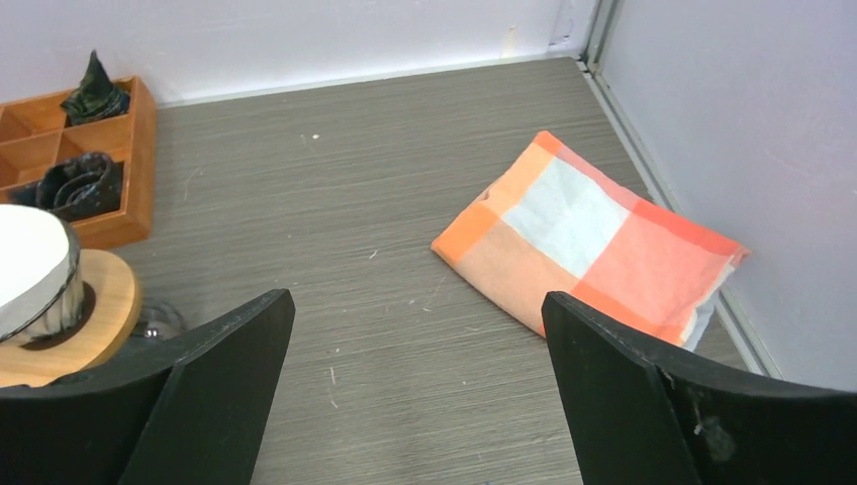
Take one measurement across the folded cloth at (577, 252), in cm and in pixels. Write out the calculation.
Actual size: about 24.7 cm
Edge pixels: (479, 196), (706, 327)
Apparent size = sqrt((706 - 479)^2 + (327 - 196)^2) = 262 px
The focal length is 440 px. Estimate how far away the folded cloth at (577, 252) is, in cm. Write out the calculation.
Depth = focal length * actual size / apparent size = 440 * 24.7 / 262 = 41.5 cm
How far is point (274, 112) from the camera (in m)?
0.618
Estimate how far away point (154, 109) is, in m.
0.624
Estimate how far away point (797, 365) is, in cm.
41.0
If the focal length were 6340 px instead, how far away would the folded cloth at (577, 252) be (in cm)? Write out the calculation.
Depth = focal length * actual size / apparent size = 6340 * 24.7 / 262 = 597.7 cm
